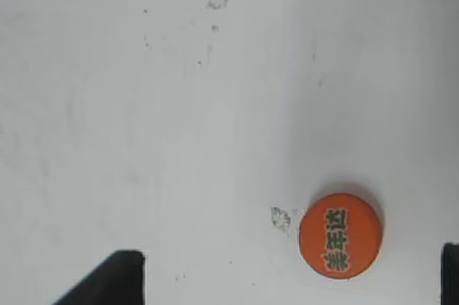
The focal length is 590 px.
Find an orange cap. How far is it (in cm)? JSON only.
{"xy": [340, 230], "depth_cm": 20.3}
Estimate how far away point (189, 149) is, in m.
0.225
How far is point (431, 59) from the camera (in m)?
0.205
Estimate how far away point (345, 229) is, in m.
0.202
